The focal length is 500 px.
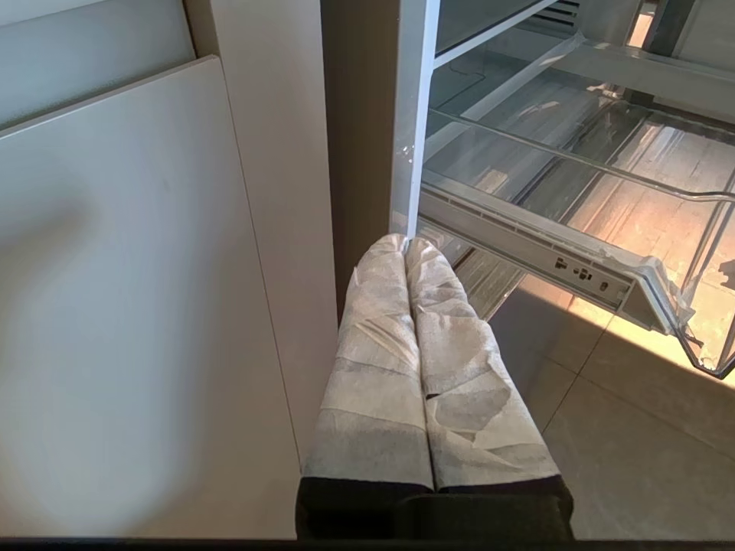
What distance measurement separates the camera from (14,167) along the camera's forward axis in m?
0.152

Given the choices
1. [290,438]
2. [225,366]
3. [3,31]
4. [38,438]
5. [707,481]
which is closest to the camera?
[3,31]

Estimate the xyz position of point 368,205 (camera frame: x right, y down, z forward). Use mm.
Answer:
(1, -51, 364)

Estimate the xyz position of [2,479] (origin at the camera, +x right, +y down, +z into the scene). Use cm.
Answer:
(-14.8, 8.3, 19.6)

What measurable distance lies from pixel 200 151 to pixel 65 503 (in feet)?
0.582

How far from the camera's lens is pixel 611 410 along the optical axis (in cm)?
115.9

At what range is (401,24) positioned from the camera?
0.892 ft

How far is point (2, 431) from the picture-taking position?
0.614 ft

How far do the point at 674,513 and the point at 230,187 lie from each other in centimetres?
116.3

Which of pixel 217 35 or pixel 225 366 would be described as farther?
pixel 225 366

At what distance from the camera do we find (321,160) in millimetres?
274

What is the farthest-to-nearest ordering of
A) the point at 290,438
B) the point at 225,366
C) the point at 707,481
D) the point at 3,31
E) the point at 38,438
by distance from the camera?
the point at 707,481 > the point at 290,438 > the point at 225,366 > the point at 38,438 > the point at 3,31

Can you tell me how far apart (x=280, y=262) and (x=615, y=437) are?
3.595 feet

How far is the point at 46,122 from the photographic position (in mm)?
153

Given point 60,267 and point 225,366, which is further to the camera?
point 225,366

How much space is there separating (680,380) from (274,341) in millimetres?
1239

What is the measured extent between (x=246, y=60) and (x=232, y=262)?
0.319ft

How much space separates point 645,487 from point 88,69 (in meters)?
1.221

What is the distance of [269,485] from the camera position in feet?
1.334

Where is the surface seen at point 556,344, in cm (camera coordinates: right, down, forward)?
(47.9, 17.6, 125.6)

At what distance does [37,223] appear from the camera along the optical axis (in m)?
0.165

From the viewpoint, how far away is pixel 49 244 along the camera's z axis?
17.2 centimetres

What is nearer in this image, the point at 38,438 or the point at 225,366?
the point at 38,438
